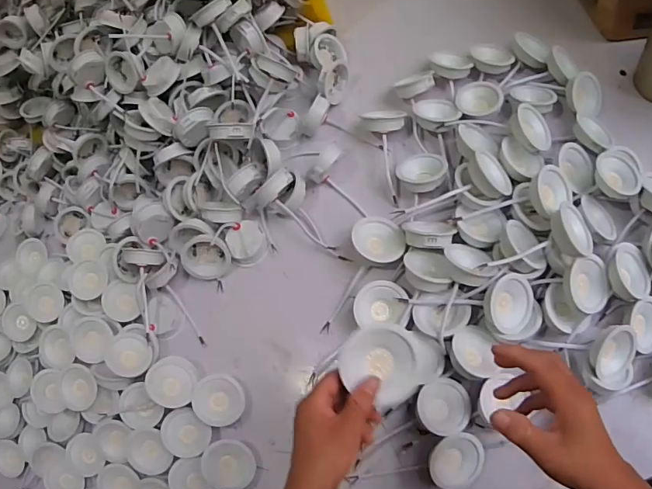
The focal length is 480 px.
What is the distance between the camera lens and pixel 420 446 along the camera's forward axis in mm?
558

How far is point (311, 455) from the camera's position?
35.4 cm

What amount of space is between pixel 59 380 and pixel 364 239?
508 millimetres

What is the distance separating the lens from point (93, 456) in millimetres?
625

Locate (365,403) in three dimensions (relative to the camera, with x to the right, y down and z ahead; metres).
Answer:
(0.034, 0.133, 0.383)

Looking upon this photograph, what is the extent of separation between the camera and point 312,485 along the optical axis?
1.127ft

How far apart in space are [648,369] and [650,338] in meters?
0.044

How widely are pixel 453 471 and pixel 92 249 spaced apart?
654 millimetres

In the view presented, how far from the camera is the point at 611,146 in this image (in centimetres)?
59.0

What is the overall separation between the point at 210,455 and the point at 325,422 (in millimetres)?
282

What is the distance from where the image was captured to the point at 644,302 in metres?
0.507

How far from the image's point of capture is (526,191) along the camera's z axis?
0.600 metres

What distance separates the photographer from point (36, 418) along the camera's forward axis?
0.660 meters

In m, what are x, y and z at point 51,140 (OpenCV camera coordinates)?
(-0.526, -0.199, 0.792)

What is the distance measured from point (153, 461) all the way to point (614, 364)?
63.8 cm

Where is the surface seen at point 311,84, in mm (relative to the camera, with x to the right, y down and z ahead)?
(-22, -268, 770)

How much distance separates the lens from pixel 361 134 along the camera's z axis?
0.715m
